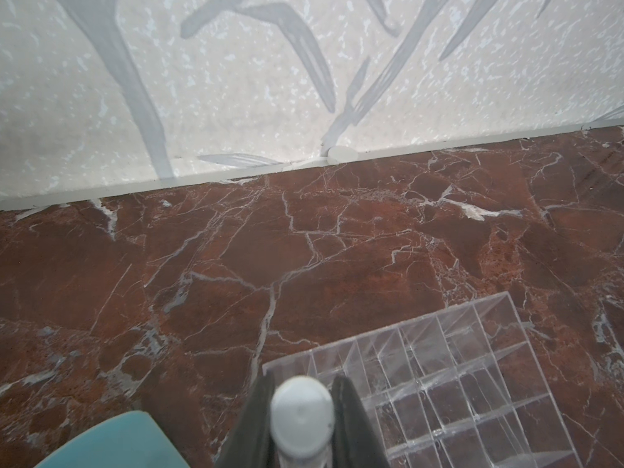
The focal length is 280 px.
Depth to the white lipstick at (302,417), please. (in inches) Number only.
3.1
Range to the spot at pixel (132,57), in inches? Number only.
9.7
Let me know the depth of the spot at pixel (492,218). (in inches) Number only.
12.0
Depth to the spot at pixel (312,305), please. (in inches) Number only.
9.2
